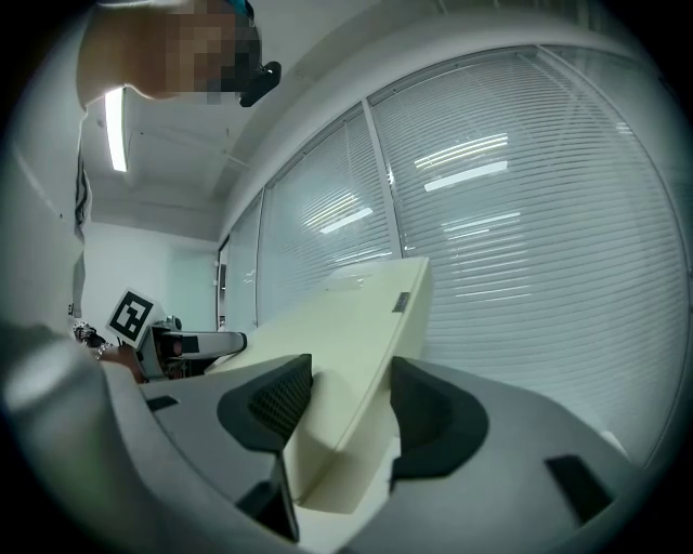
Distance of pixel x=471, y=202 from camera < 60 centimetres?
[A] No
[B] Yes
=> B
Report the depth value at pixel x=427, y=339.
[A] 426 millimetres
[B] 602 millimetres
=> A
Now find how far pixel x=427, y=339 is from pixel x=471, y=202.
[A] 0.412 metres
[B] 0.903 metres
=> A
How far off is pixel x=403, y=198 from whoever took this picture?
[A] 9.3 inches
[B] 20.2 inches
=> B
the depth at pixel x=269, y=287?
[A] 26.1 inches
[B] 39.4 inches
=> B
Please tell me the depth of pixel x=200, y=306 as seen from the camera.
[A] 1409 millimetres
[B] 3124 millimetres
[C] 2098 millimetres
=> C
